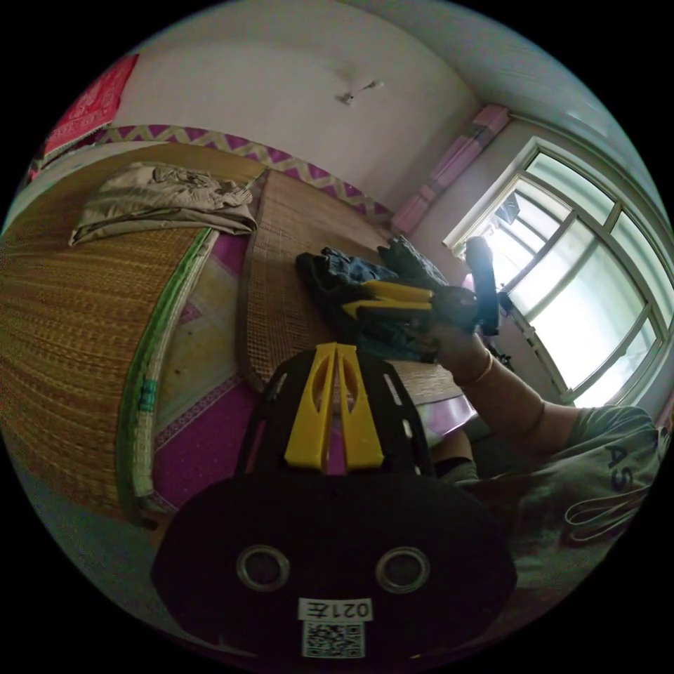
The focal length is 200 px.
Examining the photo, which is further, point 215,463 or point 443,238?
point 443,238

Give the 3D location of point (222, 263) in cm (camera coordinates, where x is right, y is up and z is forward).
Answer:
(-25.3, 16.8, 36.0)

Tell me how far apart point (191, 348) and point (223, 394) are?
0.271 feet

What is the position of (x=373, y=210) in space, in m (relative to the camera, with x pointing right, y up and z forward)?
(0.380, 1.553, 2.017)

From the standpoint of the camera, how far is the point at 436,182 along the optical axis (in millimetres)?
1571

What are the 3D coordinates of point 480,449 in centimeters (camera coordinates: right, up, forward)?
(111.2, -85.2, 121.5)

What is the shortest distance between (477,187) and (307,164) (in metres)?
1.747

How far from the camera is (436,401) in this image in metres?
0.448

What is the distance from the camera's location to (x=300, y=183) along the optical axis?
55.86 inches

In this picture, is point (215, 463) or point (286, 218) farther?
point (286, 218)

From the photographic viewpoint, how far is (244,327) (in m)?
0.289

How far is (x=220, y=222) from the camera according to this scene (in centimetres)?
38.4

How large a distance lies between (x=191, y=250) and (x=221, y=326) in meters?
0.185

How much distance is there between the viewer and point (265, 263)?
0.416 meters

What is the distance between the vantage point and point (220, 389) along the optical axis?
8.92 inches

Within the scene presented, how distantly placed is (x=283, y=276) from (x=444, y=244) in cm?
195.0

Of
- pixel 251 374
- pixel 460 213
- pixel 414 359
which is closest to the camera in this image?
pixel 251 374

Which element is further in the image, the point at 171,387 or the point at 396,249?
the point at 396,249

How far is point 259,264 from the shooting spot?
402 mm

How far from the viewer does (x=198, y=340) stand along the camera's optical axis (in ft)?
0.806

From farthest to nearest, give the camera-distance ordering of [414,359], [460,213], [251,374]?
[460,213], [414,359], [251,374]

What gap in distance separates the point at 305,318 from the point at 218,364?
185 millimetres

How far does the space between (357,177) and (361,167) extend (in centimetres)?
12.3
